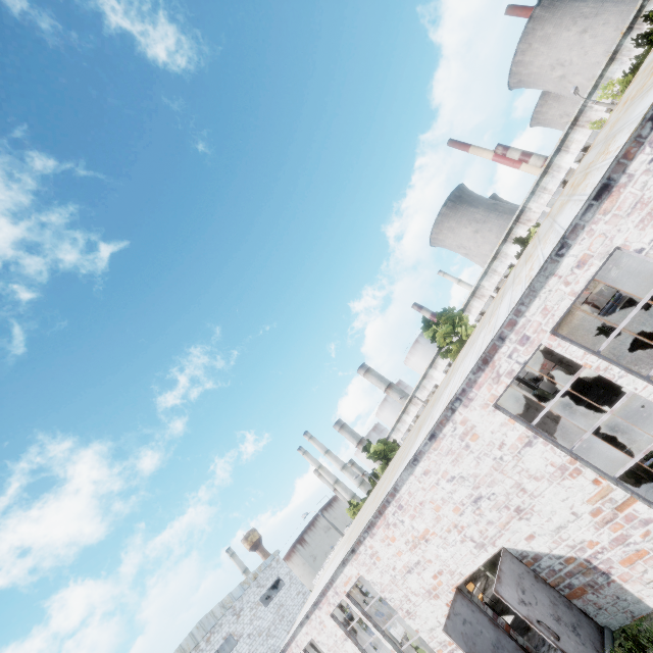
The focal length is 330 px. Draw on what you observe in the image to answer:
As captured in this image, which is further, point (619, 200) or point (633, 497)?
point (633, 497)

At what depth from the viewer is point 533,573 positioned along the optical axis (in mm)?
7441

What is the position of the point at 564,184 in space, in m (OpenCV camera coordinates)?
(31.35, -18.73, 42.97)

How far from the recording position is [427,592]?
31.5 feet

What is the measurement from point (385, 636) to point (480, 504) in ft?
25.0

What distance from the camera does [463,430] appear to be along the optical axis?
25.0 feet

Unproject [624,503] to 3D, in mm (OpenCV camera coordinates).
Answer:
(5559, 3298, 6082)

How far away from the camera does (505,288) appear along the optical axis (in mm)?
9930

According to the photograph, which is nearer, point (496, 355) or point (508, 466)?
point (496, 355)

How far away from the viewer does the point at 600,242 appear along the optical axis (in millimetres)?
5344

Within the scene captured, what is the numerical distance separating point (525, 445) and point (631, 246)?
4.18 meters

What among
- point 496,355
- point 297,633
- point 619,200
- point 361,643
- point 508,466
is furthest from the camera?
point 297,633

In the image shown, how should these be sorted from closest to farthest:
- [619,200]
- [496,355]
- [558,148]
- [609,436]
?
1. [619,200]
2. [496,355]
3. [609,436]
4. [558,148]

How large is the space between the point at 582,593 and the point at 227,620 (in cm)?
3643

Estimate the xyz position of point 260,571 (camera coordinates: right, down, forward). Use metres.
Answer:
(-7.09, 26.42, 35.16)

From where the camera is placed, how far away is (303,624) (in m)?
14.5

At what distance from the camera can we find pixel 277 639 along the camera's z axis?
31.3 meters

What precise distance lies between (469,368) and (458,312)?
17.7 meters

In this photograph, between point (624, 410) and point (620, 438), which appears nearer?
point (620, 438)

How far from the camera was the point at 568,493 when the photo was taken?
6613 millimetres

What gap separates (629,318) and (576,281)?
100 centimetres

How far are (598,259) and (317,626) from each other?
16.9 m

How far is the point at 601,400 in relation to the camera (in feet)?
46.8
